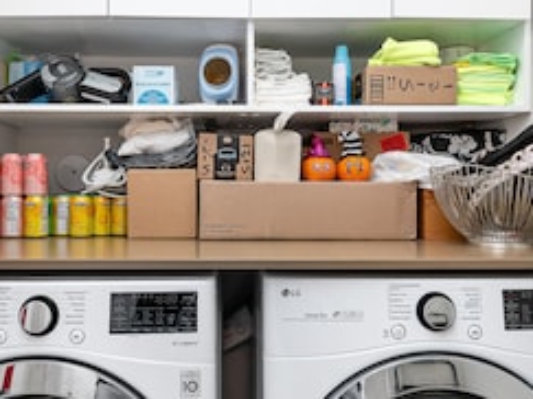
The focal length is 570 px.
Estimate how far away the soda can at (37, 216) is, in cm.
179.9
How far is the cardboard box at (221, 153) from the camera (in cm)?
177.1
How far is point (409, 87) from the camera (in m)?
1.77
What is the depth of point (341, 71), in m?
1.84
